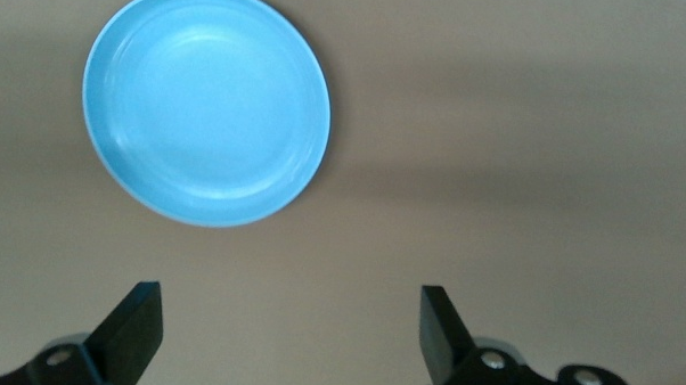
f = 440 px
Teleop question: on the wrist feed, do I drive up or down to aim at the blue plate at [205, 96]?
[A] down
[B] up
[B] up
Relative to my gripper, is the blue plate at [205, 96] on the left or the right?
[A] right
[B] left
[B] left
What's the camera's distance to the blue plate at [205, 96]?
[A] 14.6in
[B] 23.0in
[A] 14.6in
